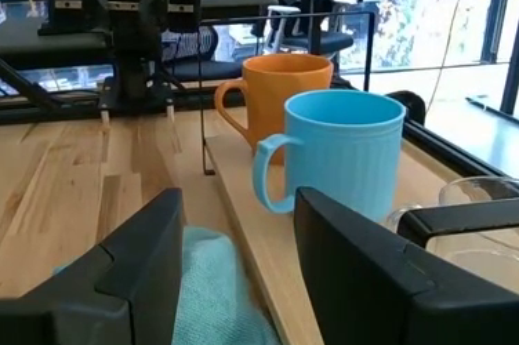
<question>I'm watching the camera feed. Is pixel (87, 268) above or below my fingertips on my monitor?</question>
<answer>below</answer>
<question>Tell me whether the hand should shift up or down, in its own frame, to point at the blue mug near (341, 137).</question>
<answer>down</answer>
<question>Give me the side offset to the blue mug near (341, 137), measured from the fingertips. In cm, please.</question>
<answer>right: 8.1 centimetres</answer>
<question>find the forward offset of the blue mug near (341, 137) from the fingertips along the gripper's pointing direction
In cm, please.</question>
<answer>17.9 centimetres</answer>
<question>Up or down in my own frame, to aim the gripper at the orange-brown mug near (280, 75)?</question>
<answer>down</answer>
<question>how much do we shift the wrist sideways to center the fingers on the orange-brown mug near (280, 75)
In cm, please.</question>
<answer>right: 6.5 centimetres</answer>
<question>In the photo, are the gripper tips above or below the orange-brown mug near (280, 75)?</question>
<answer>below</answer>
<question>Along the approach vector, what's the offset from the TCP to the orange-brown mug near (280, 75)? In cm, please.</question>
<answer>32.4 centimetres</answer>
